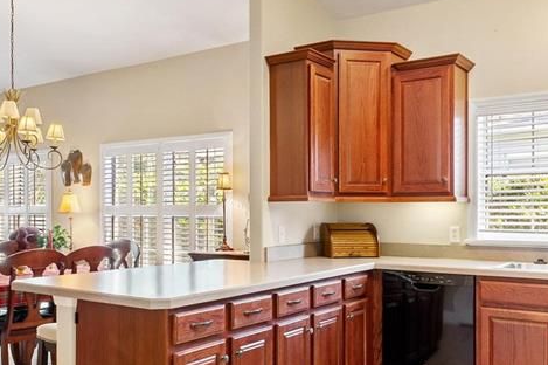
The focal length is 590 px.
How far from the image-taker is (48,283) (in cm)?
267

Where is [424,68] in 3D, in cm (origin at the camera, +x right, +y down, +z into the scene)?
(101, -76, 403)

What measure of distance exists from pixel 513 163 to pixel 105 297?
2955mm

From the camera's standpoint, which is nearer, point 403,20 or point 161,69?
point 403,20

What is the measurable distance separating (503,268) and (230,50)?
3755mm

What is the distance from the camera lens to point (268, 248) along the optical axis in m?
3.91

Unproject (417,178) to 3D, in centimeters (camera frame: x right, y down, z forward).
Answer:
(97, -2, 401)

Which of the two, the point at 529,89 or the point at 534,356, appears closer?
the point at 534,356

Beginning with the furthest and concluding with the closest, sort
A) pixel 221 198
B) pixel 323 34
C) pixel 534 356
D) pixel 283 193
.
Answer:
pixel 221 198, pixel 323 34, pixel 283 193, pixel 534 356

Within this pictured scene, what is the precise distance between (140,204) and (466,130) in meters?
4.02

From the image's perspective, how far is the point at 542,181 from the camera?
13.1ft

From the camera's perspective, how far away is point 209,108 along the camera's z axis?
6325 millimetres

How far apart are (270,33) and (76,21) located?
2668mm

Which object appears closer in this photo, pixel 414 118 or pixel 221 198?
pixel 414 118

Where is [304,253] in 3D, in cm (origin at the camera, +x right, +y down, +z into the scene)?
(22, 52, 429)

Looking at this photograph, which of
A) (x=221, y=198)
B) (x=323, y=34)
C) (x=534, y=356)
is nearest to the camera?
(x=534, y=356)

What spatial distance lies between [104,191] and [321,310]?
4.65 m

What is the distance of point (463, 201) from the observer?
4140mm

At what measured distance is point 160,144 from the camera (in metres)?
6.73

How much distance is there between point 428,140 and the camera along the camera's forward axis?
4001 mm

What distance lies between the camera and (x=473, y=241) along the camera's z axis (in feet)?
13.7

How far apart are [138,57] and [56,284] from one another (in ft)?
15.0

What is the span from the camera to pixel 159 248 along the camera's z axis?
21.9ft
